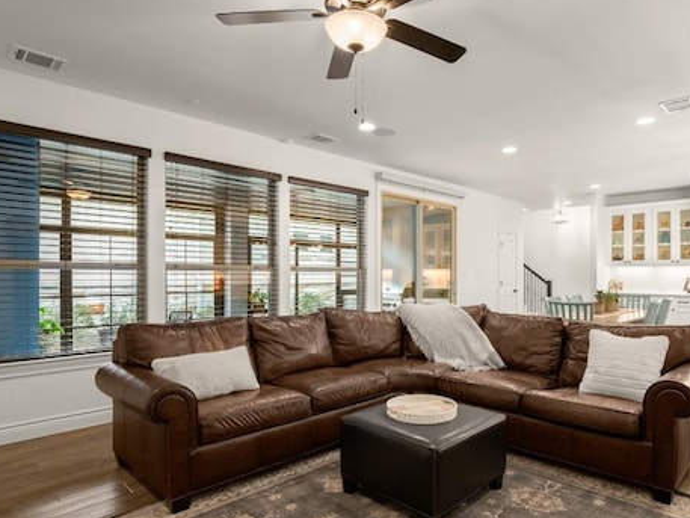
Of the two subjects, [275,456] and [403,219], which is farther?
[403,219]

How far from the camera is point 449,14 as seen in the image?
2548 mm

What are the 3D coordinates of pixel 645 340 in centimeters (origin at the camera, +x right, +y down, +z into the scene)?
(199, 54, 286)

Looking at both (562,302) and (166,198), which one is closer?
(166,198)

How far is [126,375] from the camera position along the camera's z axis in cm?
283

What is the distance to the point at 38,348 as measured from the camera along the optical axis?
3799mm

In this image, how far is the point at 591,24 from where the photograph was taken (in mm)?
2570

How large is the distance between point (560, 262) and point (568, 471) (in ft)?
25.4

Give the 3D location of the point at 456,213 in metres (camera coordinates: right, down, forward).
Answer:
(1.82, -0.73, 7.32)

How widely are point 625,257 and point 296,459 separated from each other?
7092mm

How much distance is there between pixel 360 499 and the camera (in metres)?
2.48

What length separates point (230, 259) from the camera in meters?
4.80

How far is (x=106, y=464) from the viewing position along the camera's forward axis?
3152 millimetres

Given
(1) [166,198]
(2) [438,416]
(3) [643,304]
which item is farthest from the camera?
(3) [643,304]

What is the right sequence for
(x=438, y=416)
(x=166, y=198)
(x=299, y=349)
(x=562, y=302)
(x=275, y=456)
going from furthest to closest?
(x=562, y=302)
(x=166, y=198)
(x=299, y=349)
(x=275, y=456)
(x=438, y=416)

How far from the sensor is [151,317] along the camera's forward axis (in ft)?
14.0

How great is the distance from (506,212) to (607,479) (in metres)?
6.41

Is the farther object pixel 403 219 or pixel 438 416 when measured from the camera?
pixel 403 219

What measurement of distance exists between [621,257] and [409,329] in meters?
5.52

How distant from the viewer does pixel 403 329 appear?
14.2 feet

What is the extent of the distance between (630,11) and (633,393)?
2.20 m

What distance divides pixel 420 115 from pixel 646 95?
187 centimetres

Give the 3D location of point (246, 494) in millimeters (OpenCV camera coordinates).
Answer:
(-530, 1301, 2611)
